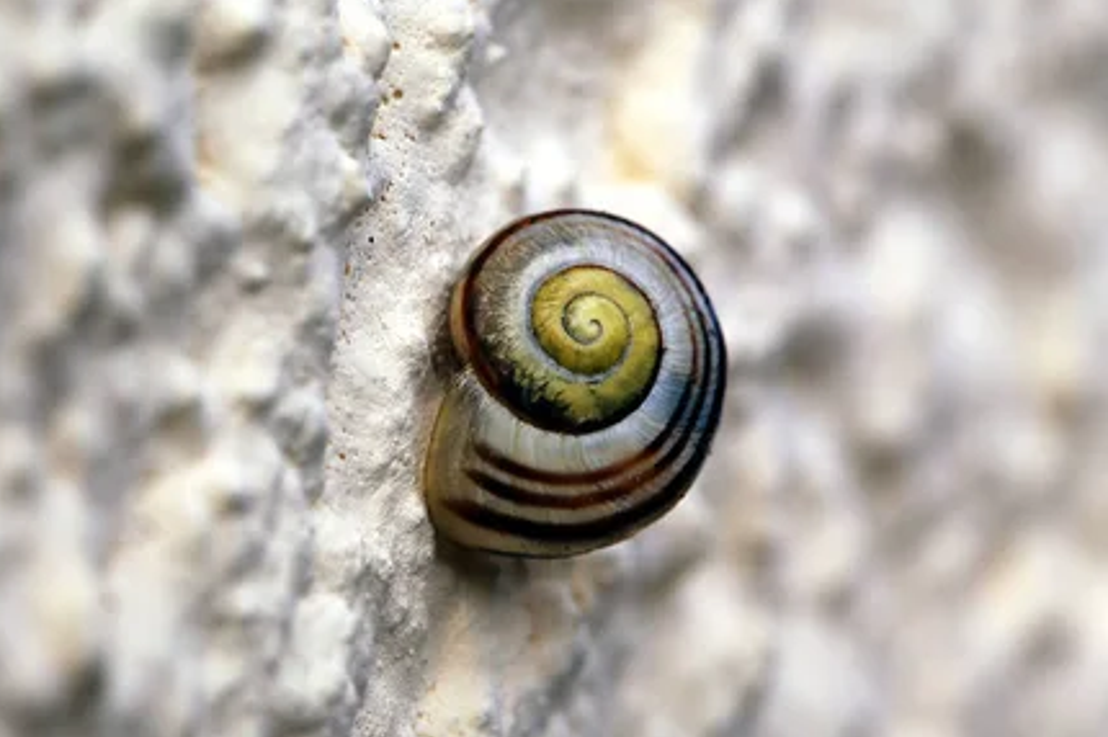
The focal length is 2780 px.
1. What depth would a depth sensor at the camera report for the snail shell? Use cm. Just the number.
16.0
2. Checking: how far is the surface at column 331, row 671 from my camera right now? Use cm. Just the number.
14.7
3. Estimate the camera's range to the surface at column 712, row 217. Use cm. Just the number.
17.8
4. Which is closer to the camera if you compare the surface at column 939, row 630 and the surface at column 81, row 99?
surface at column 81, row 99
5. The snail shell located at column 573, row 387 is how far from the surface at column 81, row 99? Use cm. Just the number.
3.9
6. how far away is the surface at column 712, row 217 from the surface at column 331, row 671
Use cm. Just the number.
4.8
